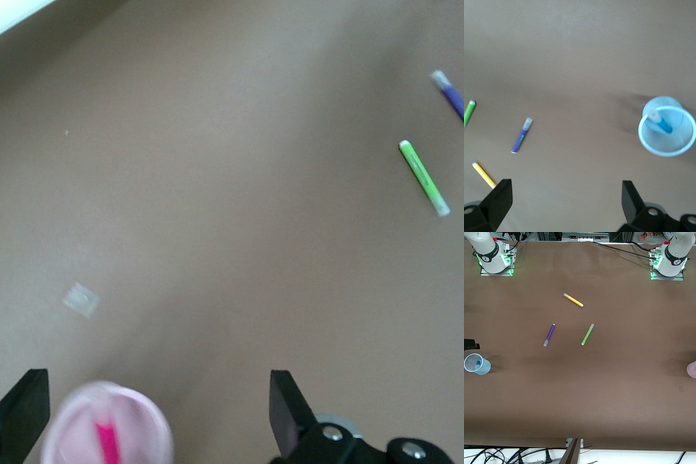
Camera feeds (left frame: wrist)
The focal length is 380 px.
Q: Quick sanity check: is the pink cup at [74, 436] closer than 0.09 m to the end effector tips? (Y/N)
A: N
